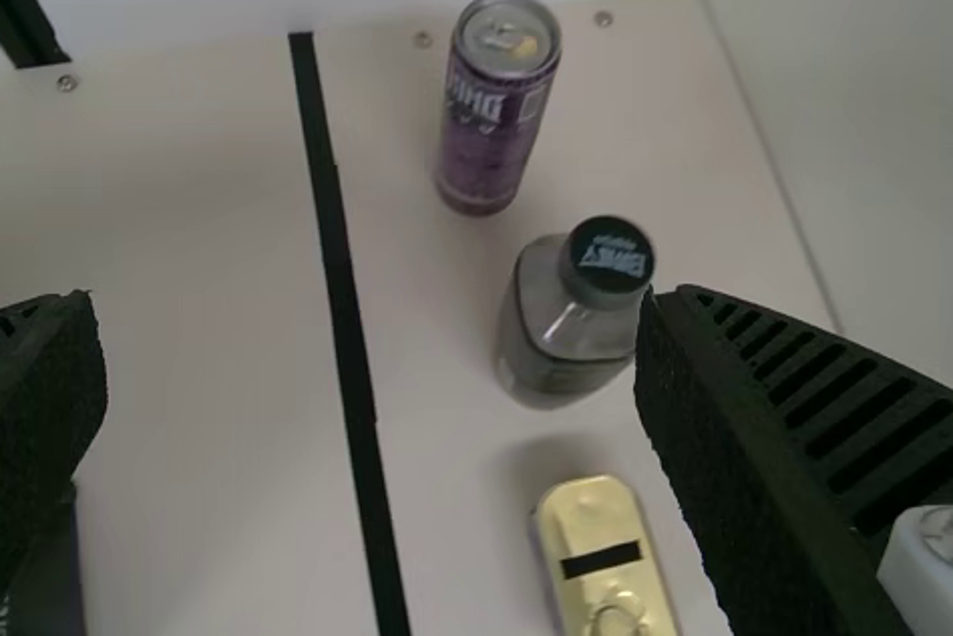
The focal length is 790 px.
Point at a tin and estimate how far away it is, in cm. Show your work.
Location: (507, 41)
Opposite edges: (445, 98), (543, 111)
Span in the image = √((543 − 445)² + (111 − 98)²) = 99 px
Actual span ≈ 5.3 cm
Depth = focal length × actual span / span in the image = 790 × 5.3 / 99 = 42.3 cm
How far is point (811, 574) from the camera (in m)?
0.07
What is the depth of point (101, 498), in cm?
44.7
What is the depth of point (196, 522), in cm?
44.4
